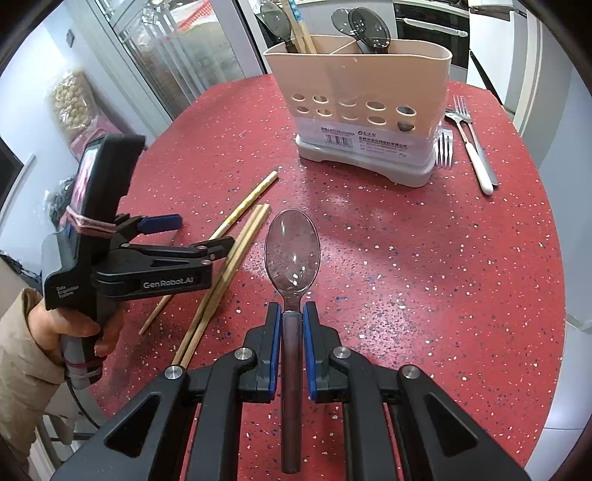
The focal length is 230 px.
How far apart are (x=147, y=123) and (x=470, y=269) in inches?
51.91

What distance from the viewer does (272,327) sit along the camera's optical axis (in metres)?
0.093

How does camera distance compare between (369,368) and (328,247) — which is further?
(328,247)

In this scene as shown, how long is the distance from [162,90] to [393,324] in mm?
1198

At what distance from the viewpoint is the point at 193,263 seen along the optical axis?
0.150m

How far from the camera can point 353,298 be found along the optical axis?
170 millimetres

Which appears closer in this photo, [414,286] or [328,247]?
[414,286]

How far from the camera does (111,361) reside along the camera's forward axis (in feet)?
0.651

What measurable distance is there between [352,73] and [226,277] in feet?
0.662

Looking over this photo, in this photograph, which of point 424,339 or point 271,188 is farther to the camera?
point 271,188

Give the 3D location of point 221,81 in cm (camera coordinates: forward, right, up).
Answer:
(63.5, -25.0, 63.3)

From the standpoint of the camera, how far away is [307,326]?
3.77 inches

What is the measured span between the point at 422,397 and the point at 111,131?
1.612 meters

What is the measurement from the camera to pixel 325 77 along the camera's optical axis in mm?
135

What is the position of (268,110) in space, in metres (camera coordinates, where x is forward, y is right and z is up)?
(0.342, -0.037, 0.251)

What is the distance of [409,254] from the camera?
172 mm

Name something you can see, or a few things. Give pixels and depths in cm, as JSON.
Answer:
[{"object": "smoky spoon", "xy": [292, 248], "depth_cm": 13.1}]

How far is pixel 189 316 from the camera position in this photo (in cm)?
20.0
